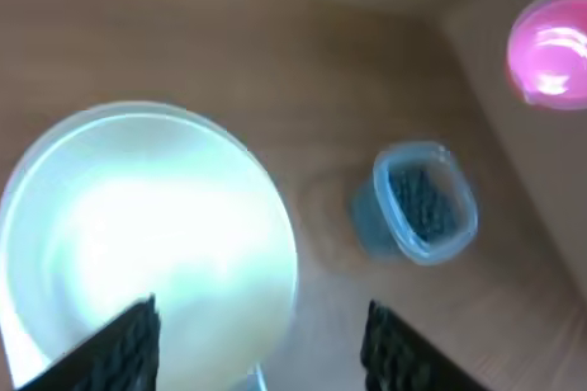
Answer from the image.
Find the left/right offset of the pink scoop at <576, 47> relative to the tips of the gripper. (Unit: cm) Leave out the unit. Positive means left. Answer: -20.8
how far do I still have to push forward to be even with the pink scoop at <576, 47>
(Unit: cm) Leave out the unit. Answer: 21.5
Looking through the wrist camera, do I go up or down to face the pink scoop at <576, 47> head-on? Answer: up
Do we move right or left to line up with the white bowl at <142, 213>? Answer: left
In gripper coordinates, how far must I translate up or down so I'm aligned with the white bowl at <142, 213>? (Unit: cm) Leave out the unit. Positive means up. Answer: -7.7
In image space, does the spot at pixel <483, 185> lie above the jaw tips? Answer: yes
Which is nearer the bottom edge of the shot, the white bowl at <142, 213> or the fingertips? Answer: the fingertips
